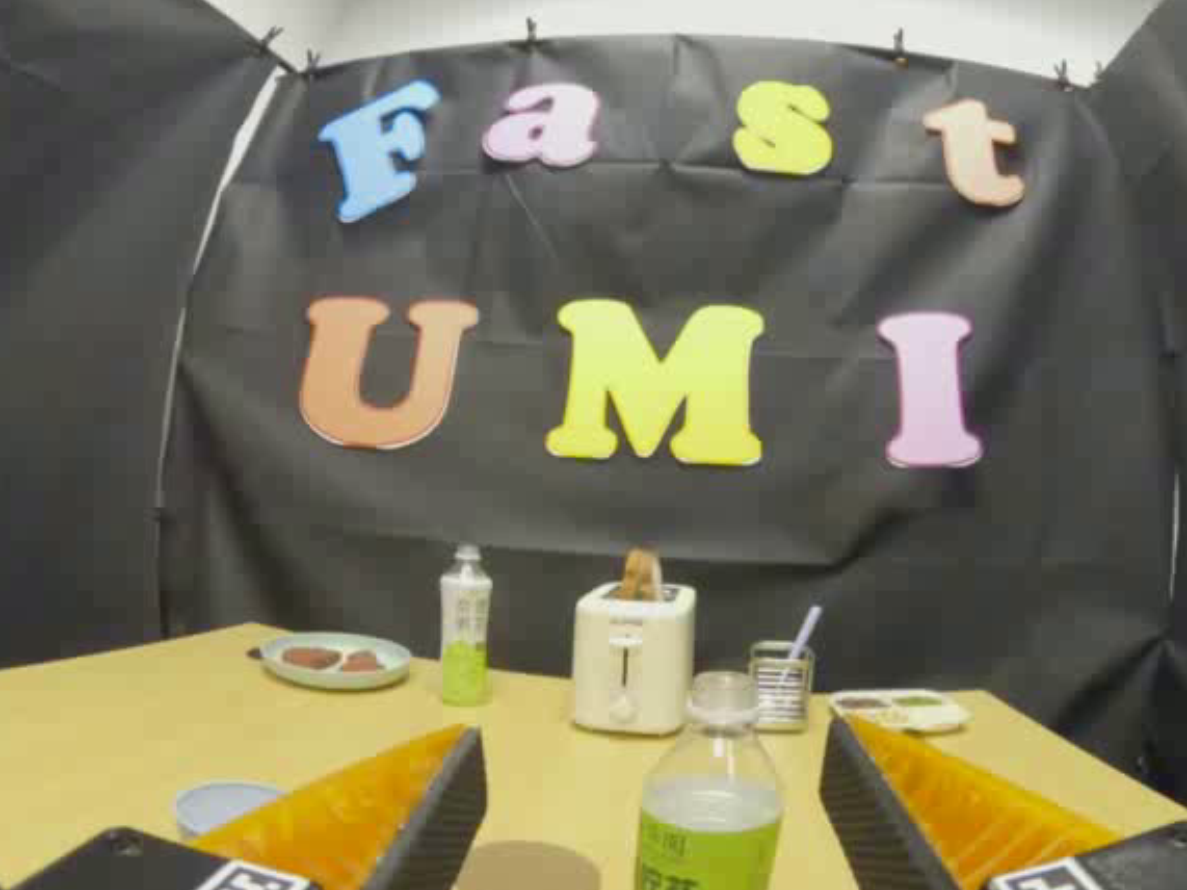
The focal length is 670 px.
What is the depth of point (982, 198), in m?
0.982
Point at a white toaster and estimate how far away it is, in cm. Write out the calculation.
Pixel: (637, 635)
Opposite edges: (572, 655), (693, 662)
Span in the image = √((693 - 572)² + (662 - 655)²) = 121 px
Actual span ≈ 12.4 cm
Depth = focal length · actual span / span in the image = 670 · 12.4 / 121 = 68.7 cm
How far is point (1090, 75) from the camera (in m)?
1.052
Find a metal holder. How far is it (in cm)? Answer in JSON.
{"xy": [784, 672], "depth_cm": 69.2}
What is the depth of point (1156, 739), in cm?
74.2
